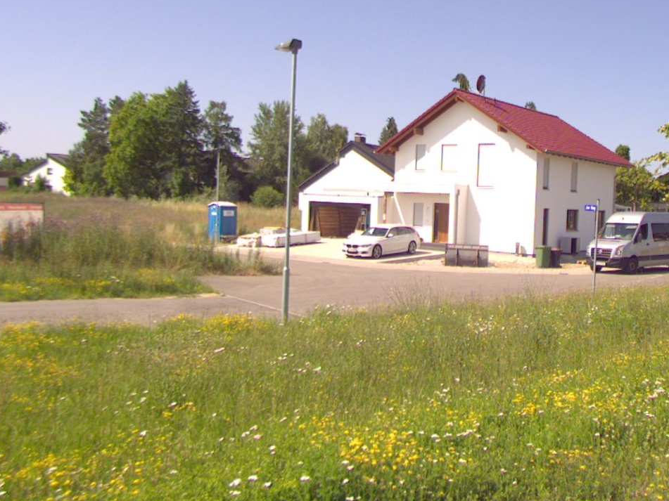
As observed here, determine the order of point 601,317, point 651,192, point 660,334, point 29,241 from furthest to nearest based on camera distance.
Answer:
point 651,192, point 29,241, point 601,317, point 660,334

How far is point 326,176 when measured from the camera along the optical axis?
77.3 meters

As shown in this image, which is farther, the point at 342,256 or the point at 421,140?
the point at 421,140

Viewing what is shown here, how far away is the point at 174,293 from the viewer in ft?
56.3

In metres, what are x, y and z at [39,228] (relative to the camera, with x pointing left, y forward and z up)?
(8.43, 21.60, 0.65)

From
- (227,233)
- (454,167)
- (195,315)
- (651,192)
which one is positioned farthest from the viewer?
(651,192)

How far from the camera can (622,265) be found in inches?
1087

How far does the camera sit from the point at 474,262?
29.6 m

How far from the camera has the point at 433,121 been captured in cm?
3737

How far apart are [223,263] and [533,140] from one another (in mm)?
16675

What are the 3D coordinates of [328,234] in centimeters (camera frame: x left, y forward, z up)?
(19, 4303, 97)

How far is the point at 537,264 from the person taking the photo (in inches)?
1247

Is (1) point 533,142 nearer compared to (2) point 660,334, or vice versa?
(2) point 660,334

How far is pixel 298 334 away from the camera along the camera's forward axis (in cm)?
1052

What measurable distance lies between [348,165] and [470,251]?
4549 centimetres

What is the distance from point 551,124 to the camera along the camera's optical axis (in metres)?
39.0

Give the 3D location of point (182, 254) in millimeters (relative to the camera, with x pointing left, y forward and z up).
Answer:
(4638, 22709, -99)

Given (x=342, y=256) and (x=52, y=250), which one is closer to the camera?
(x=52, y=250)

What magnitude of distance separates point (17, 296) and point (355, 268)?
45.1 ft

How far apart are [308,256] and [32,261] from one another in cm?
1427

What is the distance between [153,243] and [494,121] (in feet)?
63.0

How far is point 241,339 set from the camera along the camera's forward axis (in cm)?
1124

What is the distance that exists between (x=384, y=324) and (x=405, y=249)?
23.3 m
